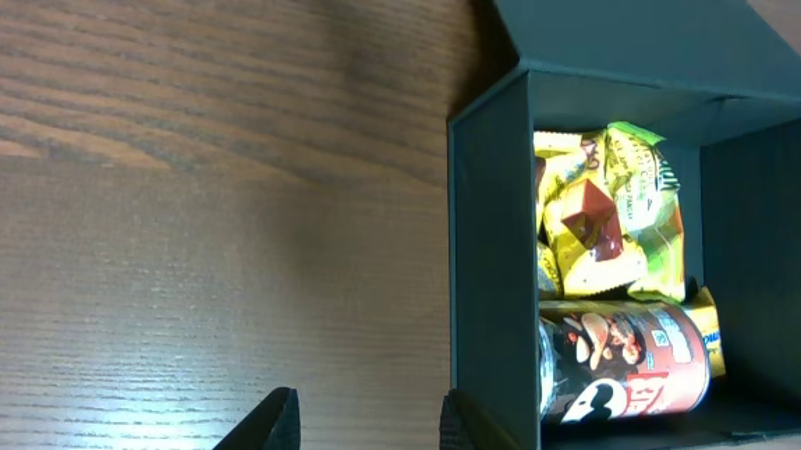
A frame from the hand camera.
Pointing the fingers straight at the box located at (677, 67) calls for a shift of 163mm right and 55mm up.
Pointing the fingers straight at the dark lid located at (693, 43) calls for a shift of 182mm right and 66mm up.
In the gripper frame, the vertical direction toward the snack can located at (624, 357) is down.
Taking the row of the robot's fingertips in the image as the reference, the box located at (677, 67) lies above it.
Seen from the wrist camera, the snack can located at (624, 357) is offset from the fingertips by 126mm right.
